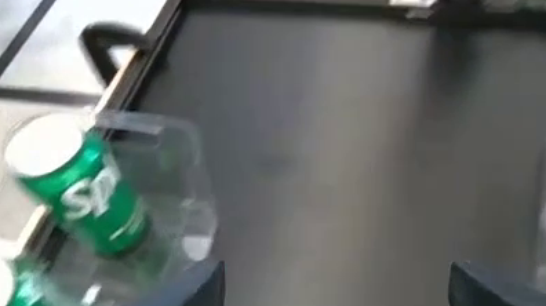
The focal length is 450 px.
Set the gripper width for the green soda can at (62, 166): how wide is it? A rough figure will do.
6 cm
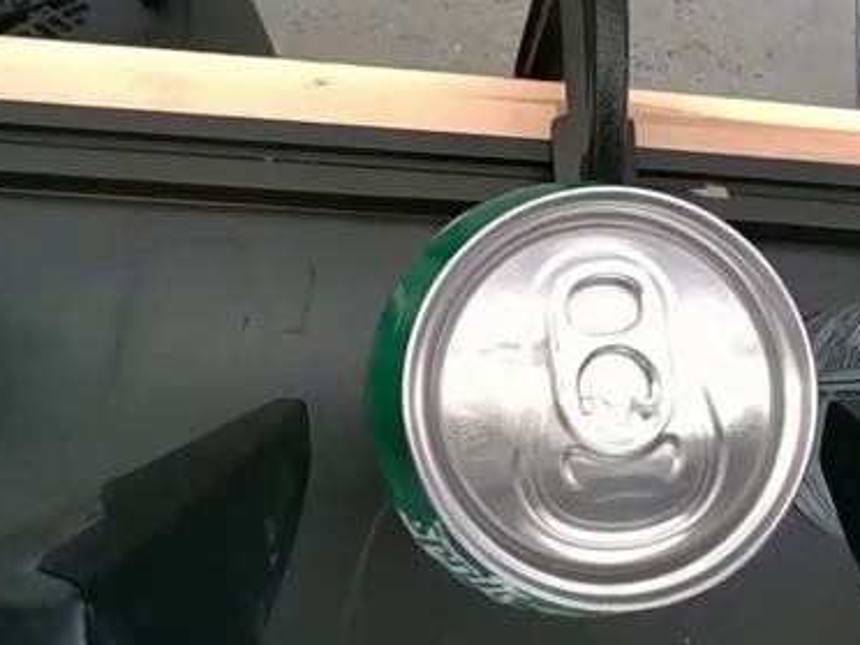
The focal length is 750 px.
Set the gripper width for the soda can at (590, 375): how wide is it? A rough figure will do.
6 cm
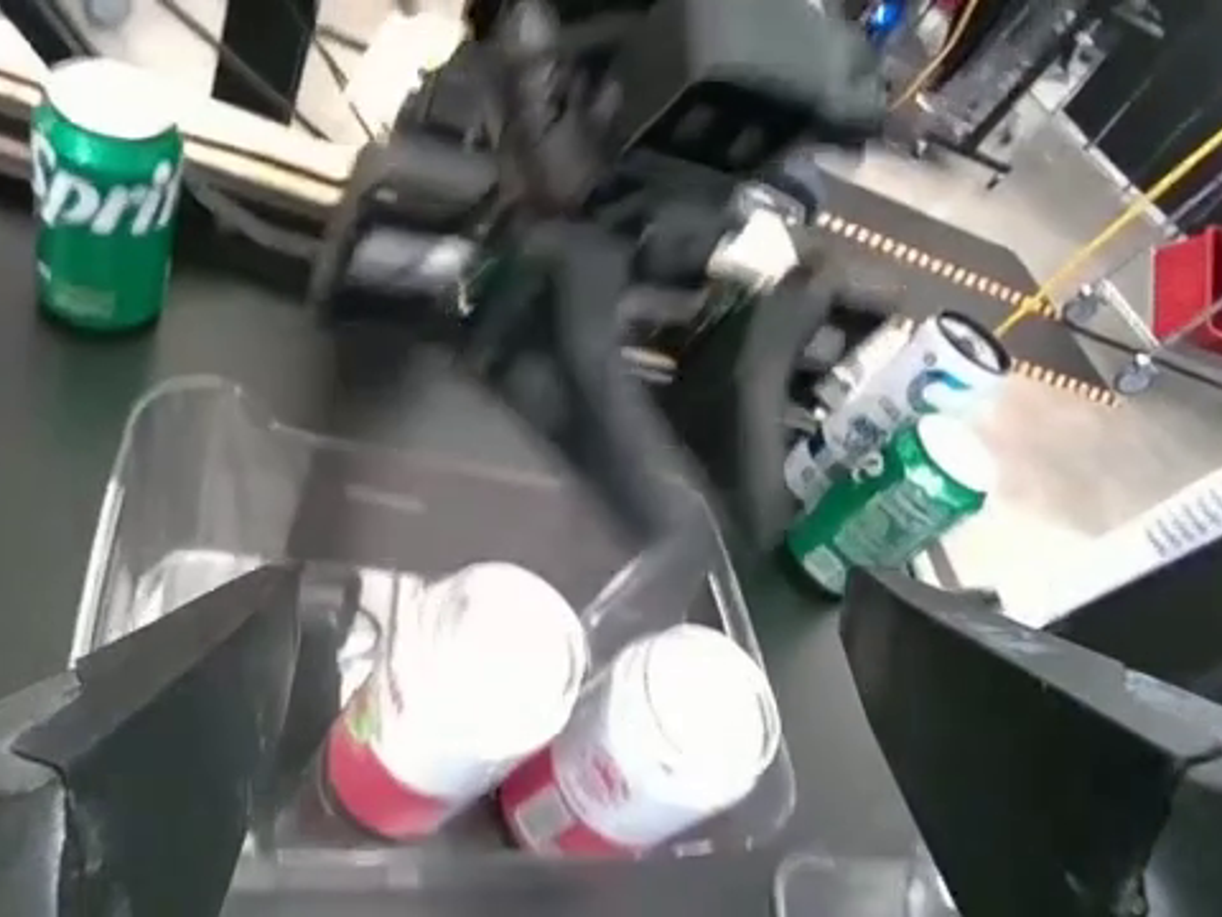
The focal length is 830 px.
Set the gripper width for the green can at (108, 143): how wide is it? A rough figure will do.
6 cm
